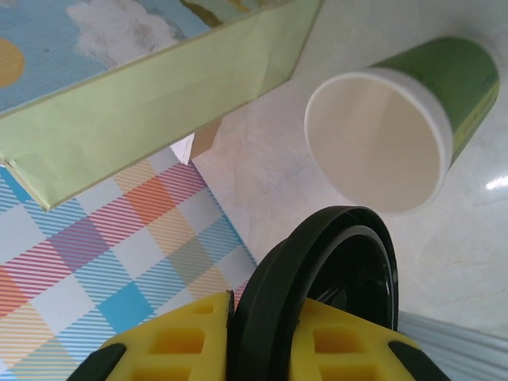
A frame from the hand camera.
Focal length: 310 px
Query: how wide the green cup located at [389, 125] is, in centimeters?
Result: 7.6 centimeters
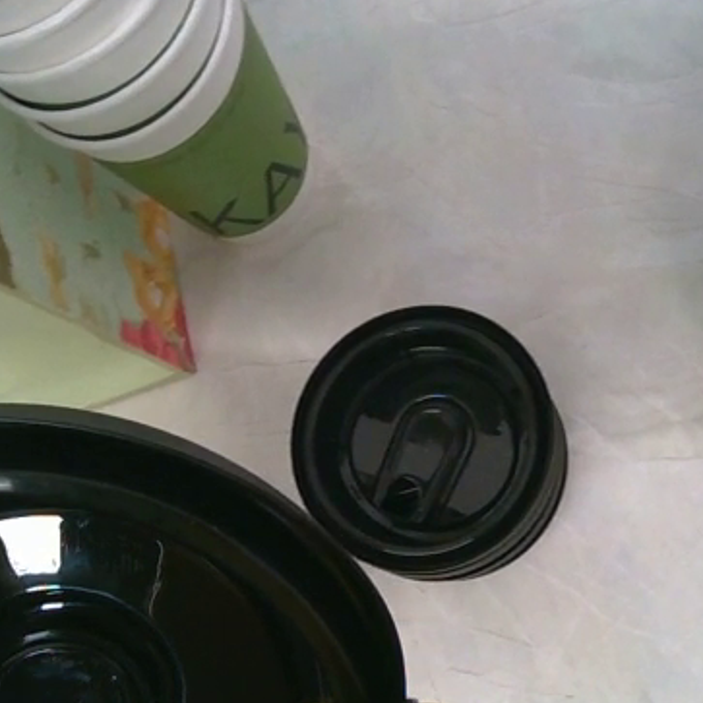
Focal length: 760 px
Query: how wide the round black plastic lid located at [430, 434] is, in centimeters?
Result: 9.1 centimeters
